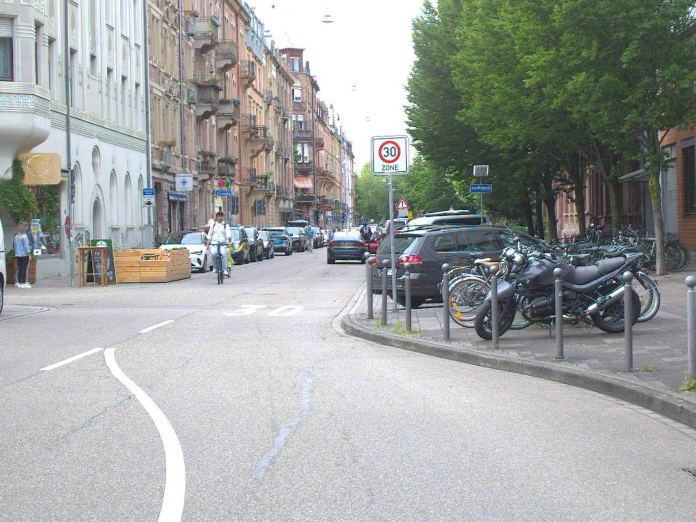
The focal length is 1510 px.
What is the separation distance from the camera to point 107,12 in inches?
2098

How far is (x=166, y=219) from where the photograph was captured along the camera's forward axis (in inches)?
2514

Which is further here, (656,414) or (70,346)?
(70,346)

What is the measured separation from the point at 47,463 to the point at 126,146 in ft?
154

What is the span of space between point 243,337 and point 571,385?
7445 mm

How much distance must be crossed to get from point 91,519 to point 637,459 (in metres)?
3.88

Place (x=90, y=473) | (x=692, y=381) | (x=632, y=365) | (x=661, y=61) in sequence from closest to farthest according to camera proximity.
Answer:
(x=90, y=473) < (x=692, y=381) < (x=632, y=365) < (x=661, y=61)

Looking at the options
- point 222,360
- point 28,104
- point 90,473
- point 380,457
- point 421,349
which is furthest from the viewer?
point 28,104

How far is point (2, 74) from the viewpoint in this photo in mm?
40839

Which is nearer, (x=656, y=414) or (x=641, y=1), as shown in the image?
(x=656, y=414)

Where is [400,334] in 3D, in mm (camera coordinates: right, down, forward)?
(707, 988, 20333)

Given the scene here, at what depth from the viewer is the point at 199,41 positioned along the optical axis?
7504cm

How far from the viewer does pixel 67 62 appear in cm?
4753

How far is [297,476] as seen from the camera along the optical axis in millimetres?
9486

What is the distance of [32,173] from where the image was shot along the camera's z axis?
1642 inches

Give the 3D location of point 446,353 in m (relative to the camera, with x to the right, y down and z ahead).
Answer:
(1.17, 1.09, 18.04)

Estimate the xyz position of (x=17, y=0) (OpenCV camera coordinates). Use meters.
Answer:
(-8.88, -6.95, 40.51)

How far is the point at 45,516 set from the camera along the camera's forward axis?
8220mm

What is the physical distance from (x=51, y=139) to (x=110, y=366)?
26445 mm

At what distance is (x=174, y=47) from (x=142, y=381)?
174ft

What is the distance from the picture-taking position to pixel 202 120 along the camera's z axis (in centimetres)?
7577

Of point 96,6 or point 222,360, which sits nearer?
point 222,360

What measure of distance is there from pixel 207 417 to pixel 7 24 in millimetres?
30254
